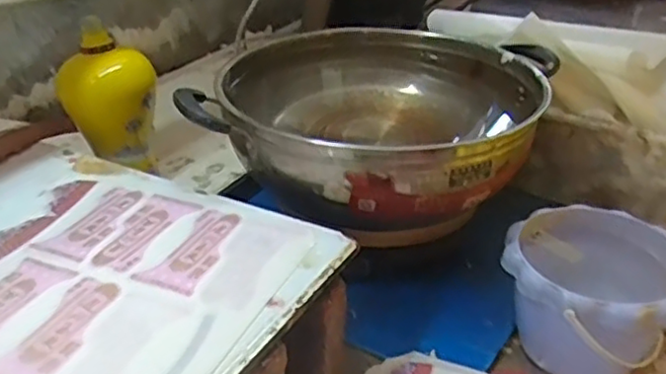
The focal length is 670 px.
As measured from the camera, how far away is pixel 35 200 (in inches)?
25.07

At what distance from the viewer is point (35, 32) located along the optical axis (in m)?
1.009

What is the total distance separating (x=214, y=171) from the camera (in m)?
0.871

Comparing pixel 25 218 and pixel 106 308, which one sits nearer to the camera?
pixel 106 308

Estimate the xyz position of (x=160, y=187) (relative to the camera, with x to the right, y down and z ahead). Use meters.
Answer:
(-0.167, 0.000, 0.652)

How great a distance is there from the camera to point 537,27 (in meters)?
0.800

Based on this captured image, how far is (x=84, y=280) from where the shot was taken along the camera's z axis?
0.521 meters

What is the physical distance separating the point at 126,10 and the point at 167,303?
2.661 ft

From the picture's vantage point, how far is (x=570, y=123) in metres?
0.793

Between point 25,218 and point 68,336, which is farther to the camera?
point 25,218

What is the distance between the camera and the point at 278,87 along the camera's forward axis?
0.871 m

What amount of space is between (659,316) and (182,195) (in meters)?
0.427

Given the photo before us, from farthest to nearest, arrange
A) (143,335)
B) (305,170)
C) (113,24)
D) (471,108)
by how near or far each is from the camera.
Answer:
(113,24) → (471,108) → (305,170) → (143,335)

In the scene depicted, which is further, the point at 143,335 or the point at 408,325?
the point at 408,325

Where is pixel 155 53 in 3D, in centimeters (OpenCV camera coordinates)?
(-33.8, -25.4, 129.1)

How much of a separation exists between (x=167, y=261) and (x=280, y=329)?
0.122 meters

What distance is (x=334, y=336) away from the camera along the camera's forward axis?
0.553 meters

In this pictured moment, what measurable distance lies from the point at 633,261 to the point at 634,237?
0.024 m

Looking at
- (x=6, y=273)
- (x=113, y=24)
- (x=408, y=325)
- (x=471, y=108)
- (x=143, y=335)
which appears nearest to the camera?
(x=143, y=335)

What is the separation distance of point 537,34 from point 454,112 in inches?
5.63

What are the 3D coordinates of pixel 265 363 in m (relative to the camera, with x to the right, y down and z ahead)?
(-0.047, 0.123, 0.468)

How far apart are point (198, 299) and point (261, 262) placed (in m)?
0.061

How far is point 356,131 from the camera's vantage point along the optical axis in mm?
733
